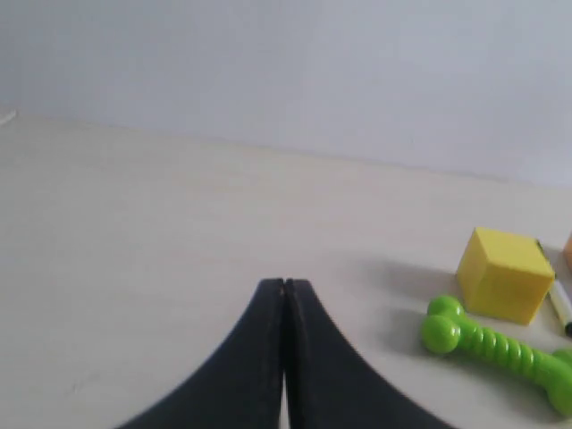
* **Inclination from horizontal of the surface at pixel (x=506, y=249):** 1°
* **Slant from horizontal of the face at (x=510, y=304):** 89°
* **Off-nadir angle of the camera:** 58°
